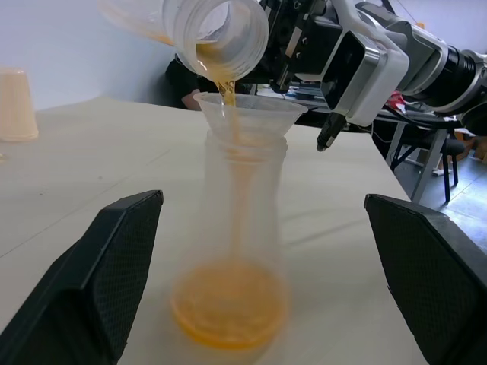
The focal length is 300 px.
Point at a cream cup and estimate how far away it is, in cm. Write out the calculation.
Location: (17, 103)
Edges: (19, 69), (19, 141)
Size in the image = 141 - 69 = 72 px
Actual size ≈ 11.7 cm
Depth = focal length × actual size / size in the image = 300 × 11.7 / 72 = 48.8 cm
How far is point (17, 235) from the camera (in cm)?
27.6
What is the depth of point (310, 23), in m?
0.185
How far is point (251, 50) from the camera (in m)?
0.173
